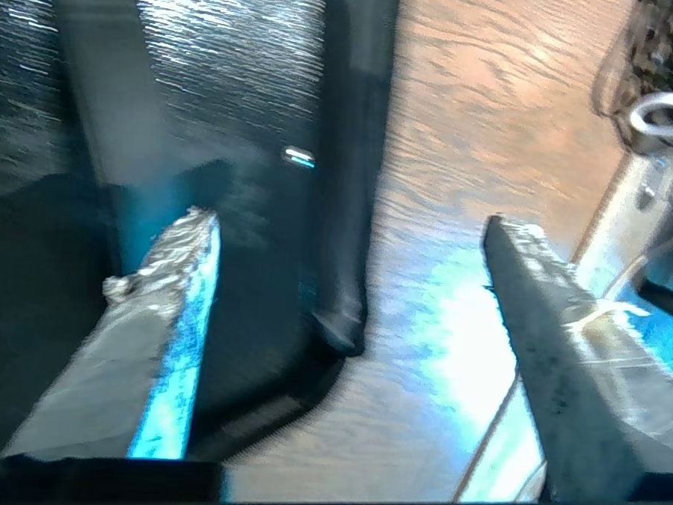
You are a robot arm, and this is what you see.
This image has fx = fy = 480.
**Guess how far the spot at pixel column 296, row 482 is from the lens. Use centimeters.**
57.1

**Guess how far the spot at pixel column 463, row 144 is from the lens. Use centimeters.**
53.8

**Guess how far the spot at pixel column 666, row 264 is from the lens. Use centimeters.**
87.7

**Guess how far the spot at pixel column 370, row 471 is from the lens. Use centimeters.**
66.2

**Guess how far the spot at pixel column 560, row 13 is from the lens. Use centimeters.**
55.8

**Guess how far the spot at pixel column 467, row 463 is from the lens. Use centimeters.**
83.9

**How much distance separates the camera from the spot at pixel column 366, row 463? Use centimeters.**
64.6

